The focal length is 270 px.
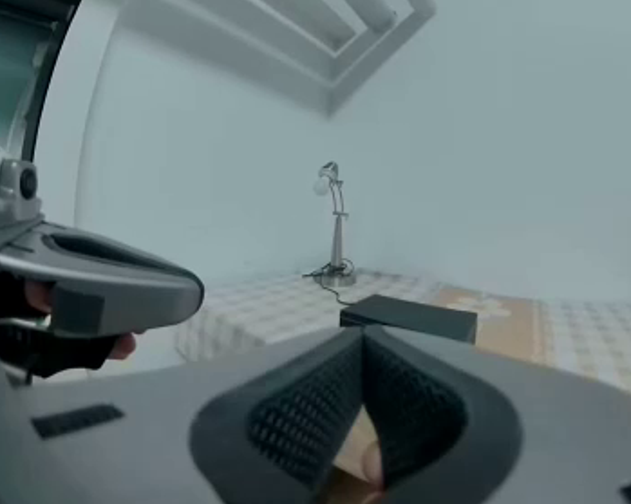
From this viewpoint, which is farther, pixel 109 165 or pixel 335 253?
pixel 335 253

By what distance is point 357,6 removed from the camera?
2.688 ft

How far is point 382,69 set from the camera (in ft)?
3.19

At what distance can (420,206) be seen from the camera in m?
0.94

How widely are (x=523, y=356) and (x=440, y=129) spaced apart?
0.79 m

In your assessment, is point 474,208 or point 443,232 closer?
point 474,208

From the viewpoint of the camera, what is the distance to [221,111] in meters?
0.82

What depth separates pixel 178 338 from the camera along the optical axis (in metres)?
0.79

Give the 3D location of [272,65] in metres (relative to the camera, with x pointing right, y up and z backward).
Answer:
(-0.197, 0.725, -0.922)

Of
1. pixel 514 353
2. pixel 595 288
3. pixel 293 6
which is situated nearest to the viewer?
pixel 514 353

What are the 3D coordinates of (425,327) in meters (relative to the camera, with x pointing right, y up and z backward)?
(0.156, -0.115, -0.377)

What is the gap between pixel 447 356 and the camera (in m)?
0.08

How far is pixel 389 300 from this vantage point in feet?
1.67

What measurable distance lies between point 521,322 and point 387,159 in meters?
0.75

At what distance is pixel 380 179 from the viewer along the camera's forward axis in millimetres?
1040

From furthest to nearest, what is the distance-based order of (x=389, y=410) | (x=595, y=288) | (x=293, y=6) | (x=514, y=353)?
1. (x=293, y=6)
2. (x=595, y=288)
3. (x=514, y=353)
4. (x=389, y=410)

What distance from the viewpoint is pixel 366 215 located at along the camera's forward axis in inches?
43.34

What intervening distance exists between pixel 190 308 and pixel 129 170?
730mm

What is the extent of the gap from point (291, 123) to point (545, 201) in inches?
38.87

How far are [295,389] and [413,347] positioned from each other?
1.62 inches

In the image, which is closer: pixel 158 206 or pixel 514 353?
pixel 514 353

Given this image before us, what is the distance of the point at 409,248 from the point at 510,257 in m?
0.36

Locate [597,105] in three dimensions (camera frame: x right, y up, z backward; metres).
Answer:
(0.868, 0.412, -0.485)
